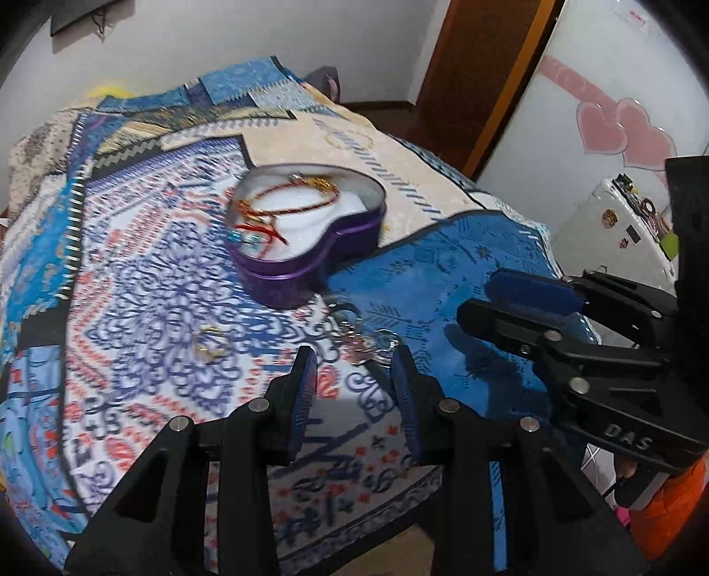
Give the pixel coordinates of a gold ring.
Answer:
[211,344]

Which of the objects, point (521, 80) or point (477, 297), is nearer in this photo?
point (477, 297)

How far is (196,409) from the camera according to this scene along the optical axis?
10.0 cm

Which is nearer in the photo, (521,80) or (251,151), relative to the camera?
(251,151)

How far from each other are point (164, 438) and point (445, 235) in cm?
19.2

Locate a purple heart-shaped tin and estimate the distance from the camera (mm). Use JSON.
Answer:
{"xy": [310, 262], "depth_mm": 129}

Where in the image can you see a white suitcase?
(621, 231)

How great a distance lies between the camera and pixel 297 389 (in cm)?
8.8

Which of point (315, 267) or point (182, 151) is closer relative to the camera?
point (315, 267)

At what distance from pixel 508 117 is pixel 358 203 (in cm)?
111.1

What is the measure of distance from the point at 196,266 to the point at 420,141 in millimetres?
1804

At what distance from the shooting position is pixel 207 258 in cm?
15.6

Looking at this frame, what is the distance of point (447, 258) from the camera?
0.17m

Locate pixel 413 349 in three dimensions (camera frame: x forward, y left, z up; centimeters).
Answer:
(13.9, -3.0, -3.3)

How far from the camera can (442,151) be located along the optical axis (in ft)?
5.20

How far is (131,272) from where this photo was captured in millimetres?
137

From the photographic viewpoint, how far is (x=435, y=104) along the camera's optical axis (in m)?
1.64

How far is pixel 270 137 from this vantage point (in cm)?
24.5

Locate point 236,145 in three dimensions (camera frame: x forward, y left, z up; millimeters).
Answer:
(224, 117, 137)

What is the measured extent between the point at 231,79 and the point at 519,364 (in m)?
0.76
